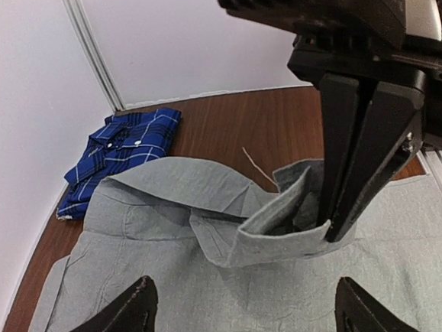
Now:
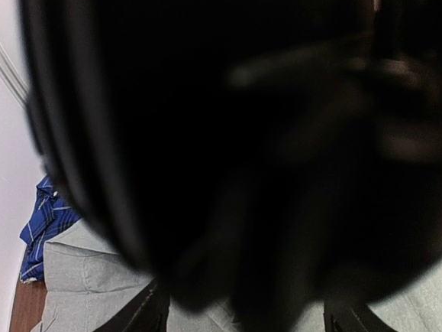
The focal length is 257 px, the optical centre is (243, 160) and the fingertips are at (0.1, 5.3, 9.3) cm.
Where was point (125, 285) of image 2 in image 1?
[162, 237]
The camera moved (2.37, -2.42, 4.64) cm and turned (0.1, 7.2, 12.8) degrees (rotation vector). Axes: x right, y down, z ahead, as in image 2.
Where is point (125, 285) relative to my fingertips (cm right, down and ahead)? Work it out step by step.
Same point in image 1: (162, 237)
Lens distortion: too large to triangulate
Depth ≈ 28.3 cm
Right of the camera ≈ -15.3 cm
Down from the camera ≈ 16.3 cm
From the fingertips = (right, down, depth) − fingertips = (-15.3, 16.3, 28.3) − (0.1, 5.3, 9.3) = (-15.4, 11.0, 19.0) cm
Between the fingers? no
